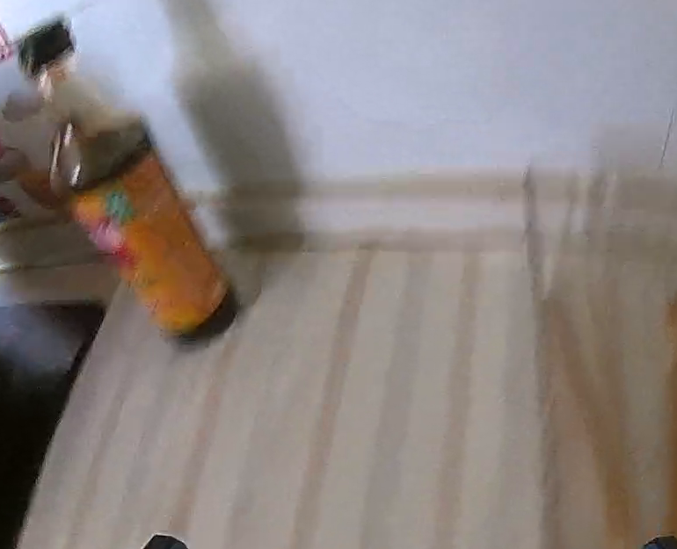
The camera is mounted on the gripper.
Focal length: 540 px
- what depth is pixel (359,228) at
I need it in metres.
= 0.410
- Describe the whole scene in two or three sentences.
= A bottle with an orange label and a dark cap stands on a pale striped surface, casting a shadow on the white wall behind it. Something see-through and blurred is at the right, and there is a dark area at the lower left. The photo is blurry, and two dark gripper tips show at the bottom edge.
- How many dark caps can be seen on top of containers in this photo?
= Just one
- Range to the orange sauce bottle seen at (153,243) in metres?
= 0.313
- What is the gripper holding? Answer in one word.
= Nothing
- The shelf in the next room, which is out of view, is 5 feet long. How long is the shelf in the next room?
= 5 feet
- How far is it from the orange sauce bottle seen at (153,243) over to pixel (359,228) in metres?
= 0.160
